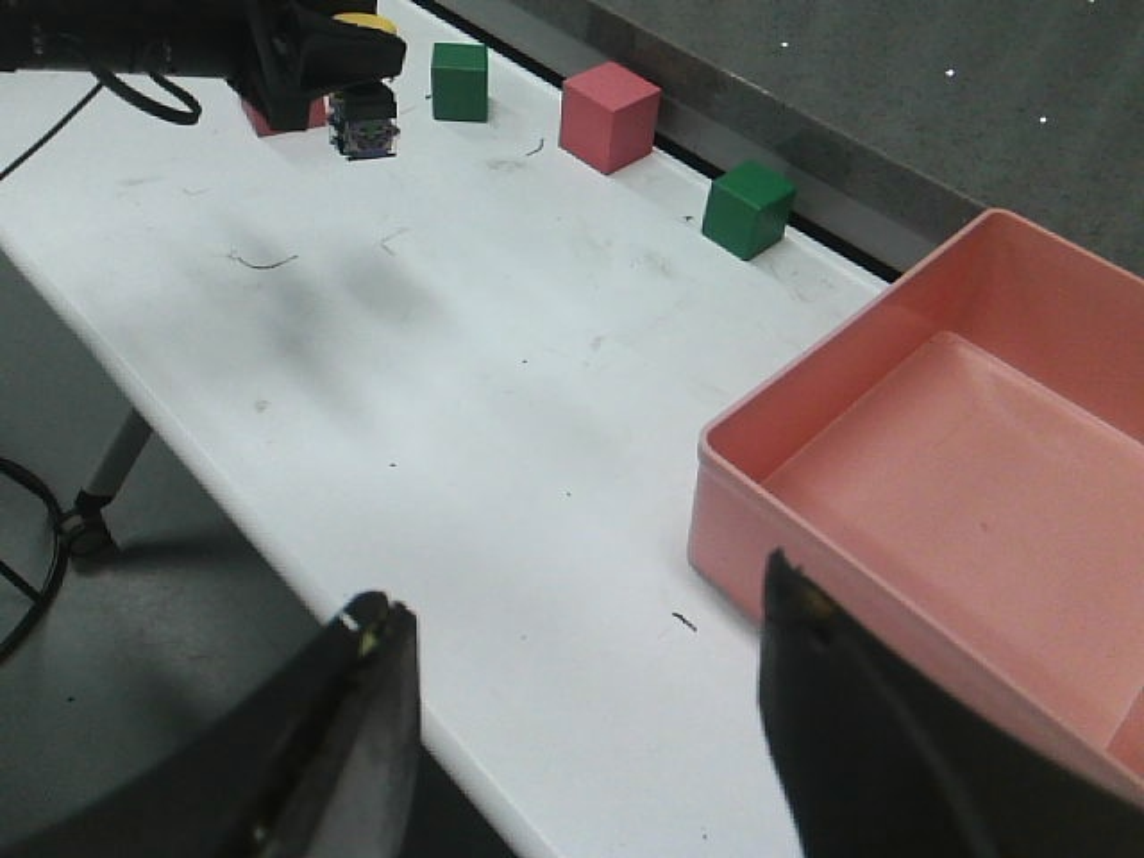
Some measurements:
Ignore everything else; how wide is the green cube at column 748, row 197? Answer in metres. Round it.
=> roughly 0.06 metres
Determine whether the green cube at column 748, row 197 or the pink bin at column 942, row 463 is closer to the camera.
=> The closer one is the pink bin.
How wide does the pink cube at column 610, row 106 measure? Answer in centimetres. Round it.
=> About 8 centimetres, judging by the image.
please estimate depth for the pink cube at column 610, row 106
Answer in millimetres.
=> The depth is 712 millimetres.
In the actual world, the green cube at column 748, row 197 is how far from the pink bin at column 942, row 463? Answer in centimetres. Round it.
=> 24 centimetres or so.
